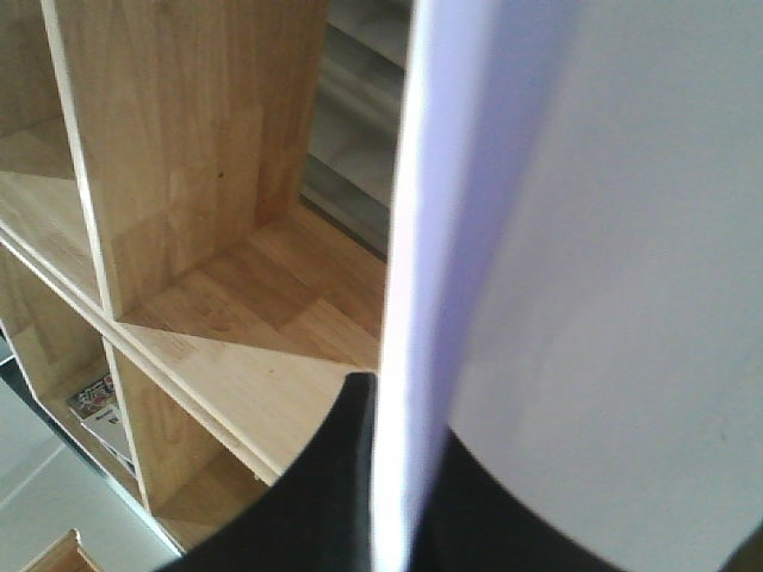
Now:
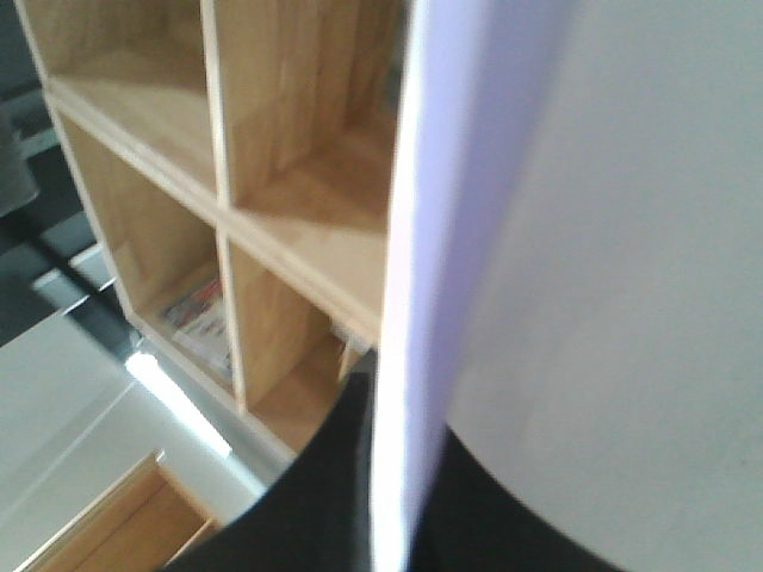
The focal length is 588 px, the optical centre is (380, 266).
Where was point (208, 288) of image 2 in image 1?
hidden
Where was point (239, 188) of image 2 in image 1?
[124, 301]
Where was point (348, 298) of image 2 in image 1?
[236, 426]
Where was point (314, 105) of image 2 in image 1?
[215, 210]
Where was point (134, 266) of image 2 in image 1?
[38, 349]
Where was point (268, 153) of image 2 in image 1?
[161, 260]
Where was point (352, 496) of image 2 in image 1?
on the gripper
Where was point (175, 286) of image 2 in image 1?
[88, 367]
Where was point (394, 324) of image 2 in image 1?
moved
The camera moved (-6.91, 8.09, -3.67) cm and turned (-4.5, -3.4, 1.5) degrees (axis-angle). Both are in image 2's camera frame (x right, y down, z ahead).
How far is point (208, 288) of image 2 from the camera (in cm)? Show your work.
Match in image 1: hidden, so can't triangulate
Depth ~ 129.6 cm
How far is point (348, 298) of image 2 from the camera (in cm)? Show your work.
Match in image 1: (236, 426)
Lens distortion: small
With the camera's turn undone = (236, 426) rotated by (4.5, 3.4, -1.5) degrees = (278, 379)
Disparity in y = 379 - 298 = 81 px
Pixels from centre = 379 - 266 = 113 px
Depth = (focal length * move down - pixels from centre * move ahead) / disparity = (588 * 8.09 - 113 * (-3.67)) / 81 = (4756.92 - (-414.71)) / 81 = 5171.63 / 81 = 63.8 cm
